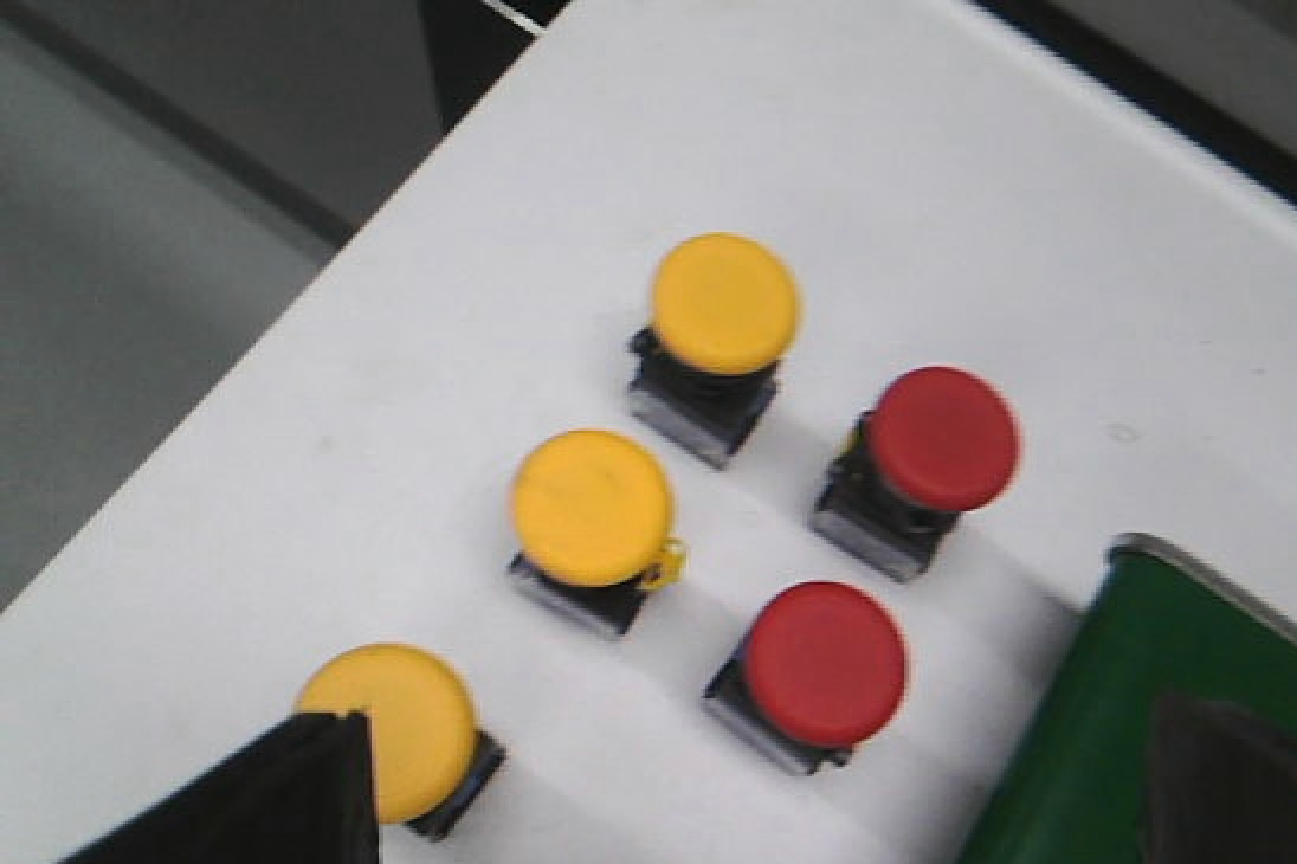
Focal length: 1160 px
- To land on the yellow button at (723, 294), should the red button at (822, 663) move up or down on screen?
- Up
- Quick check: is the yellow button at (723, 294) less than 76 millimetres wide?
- Yes
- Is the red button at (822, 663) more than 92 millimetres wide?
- No
